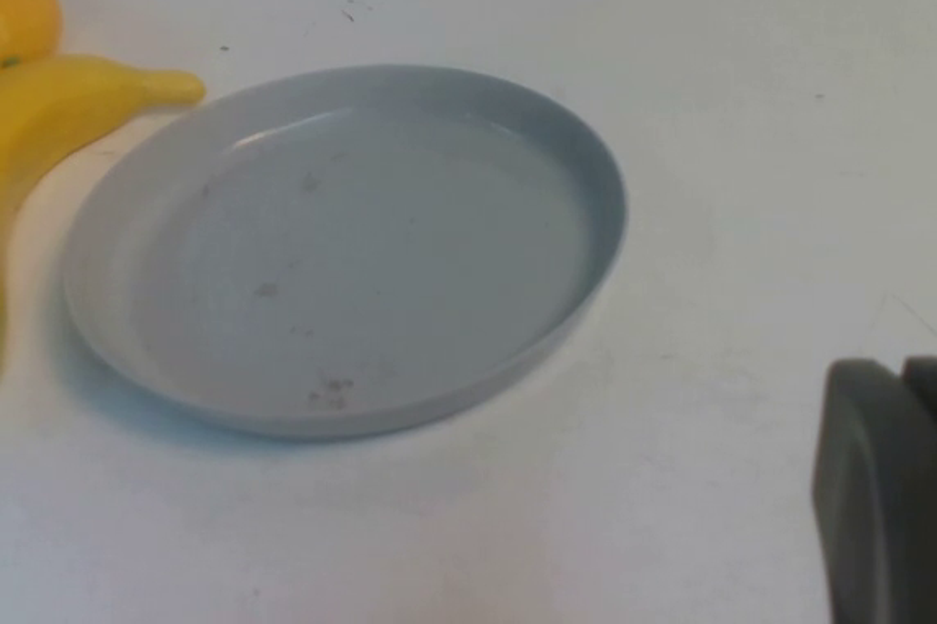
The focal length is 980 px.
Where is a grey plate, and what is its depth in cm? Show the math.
Location: (344, 251)
Edge pixels: (67, 299), (624, 206)
Size in pixels = √((624 − 67)² + (299 − 206)²) = 565 px
Real size ≈ 18.0 cm
Depth = focal length × real size / size in pixels = 980 × 18.0 / 565 = 31.2 cm
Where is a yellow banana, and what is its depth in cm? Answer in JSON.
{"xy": [59, 100], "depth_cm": 37.0}
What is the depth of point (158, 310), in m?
0.316
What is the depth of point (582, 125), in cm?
36.1
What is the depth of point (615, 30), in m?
0.452
